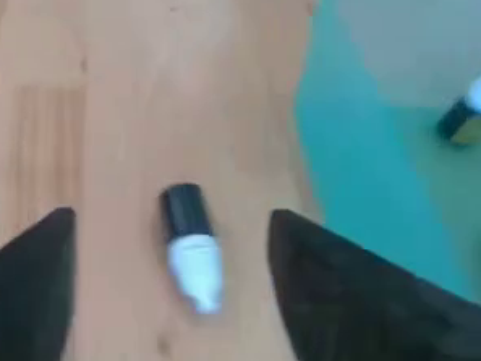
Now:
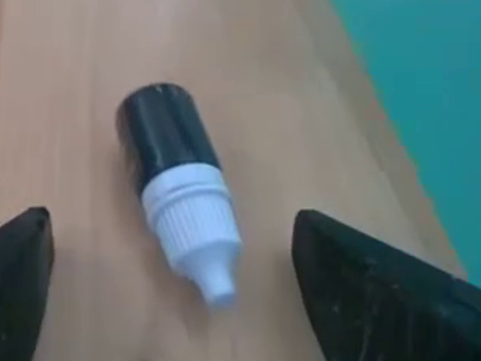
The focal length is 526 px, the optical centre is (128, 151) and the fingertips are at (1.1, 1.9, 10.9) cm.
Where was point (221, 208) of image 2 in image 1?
[214, 260]
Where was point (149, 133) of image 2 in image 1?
[176, 214]
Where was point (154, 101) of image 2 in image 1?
[181, 194]
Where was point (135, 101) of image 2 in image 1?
[169, 193]
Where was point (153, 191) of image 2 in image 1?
[175, 247]
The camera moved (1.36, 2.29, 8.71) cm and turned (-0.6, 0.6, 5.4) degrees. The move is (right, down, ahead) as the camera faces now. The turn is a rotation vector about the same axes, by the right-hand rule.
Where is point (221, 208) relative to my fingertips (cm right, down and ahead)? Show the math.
Match in image 1: (214, 260)
Lens distortion: small
Without the rotation = (214, 260) rotated by (0.6, -0.6, -5.4) degrees = (218, 246)
Shift in y = 246 - 208 = 38 px
Pixels from centre = 246 - 151 = 95 px
Depth = (focal length · move down - pixels from centre · move ahead) / shift = (526 · 2.29 - 95 · 8.71) / 38 = (1204.54 - 827.45) / 38 = 377.09 / 38 = 9.9 cm
Right of the camera = (x - centre x) · depth / focal length = (221 - 128) · 9.9 / 526 = 1.8 cm
Down from the camera = (y - centre y) · depth / focal length = (208 - 151) · 9.9 / 526 = 1.1 cm
Offset = (right, down, depth) - fingertips = (1.8, 1.1, 9.9) - (1.1, 1.9, 10.9) = (0.7, -0.8, -1.0) cm
If I closed now, would that point be between the fingertips? maybe
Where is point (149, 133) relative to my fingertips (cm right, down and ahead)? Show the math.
Match in image 1: (176, 214)
Lens distortion: small
Without the rotation = (176, 214) rotated by (0.6, -0.6, -5.4) degrees = (176, 204)
Shift in y = 204 - 133 = 71 px
Pixels from centre = 204 - 151 = 53 px
Depth = (focal length · move down - pixels from centre · move ahead) / shift = (526 · 2.29 - 53 · 8.71) / 71 = (1204.54 - 461.63) / 71 = 742.91 / 71 = 10.5 cm
Right of the camera = (x - centre x) · depth / focal length = (149 - 128) · 10.5 / 526 = 0.4 cm
Down from the camera = (y - centre y) · depth / focal length = (133 - 151) · 10.5 / 526 = -0.4 cm
Offset = (right, down, depth) - fingertips = (0.4, -0.4, 10.5) - (1.1, 1.9, 10.9) = (-0.7, -2.3, -0.4) cm
If I closed now, would that point be between the fingertips? no
